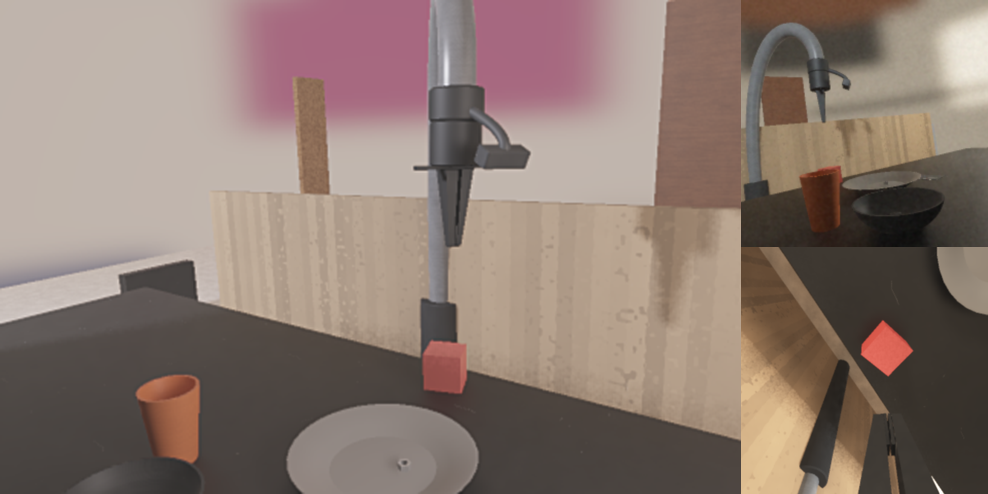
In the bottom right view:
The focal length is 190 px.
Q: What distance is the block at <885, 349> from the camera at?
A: 27.1 centimetres
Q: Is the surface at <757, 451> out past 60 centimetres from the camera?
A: No
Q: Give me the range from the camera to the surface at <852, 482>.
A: 56.3 centimetres
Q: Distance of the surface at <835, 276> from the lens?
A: 28.3 centimetres
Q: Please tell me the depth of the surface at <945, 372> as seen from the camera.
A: 34.4 centimetres
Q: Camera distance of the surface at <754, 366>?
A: 45.3 centimetres
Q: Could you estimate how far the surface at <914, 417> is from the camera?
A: 38.4 centimetres
